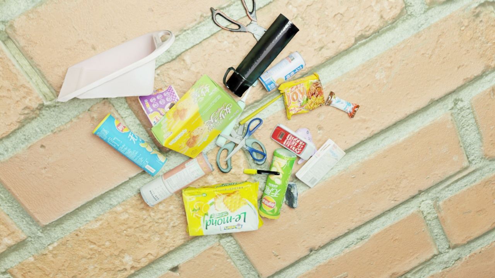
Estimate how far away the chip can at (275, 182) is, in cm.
110.6
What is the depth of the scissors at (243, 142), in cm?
105.1
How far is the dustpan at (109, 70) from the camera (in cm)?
86.6
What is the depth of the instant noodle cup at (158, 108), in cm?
97.0
